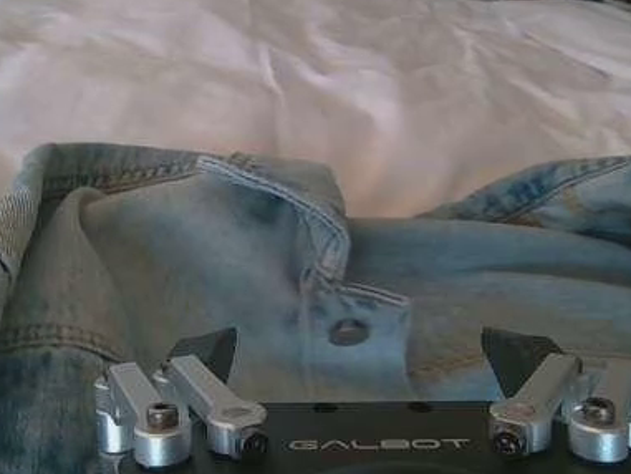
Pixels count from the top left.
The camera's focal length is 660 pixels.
<question>Does this frame include the jacket?</question>
<answer>Yes</answer>
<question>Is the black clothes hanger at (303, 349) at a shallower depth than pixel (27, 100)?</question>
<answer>This photo doesn't show any black clothes hanger.</answer>
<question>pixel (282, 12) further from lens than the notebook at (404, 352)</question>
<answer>I can't tell, because I don't see any notebook.</answer>
<question>Can you tell how far pixel (476, 90) is from the camera? A rough figure will do.</question>
<answer>It's 72 centimetres away.</answer>
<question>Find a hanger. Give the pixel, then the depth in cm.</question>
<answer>This photo doesn't show any hanger.</answer>
<question>i need the depth for pixel (90, 357)
A rough figure will do.</question>
<answer>19 centimetres.</answer>
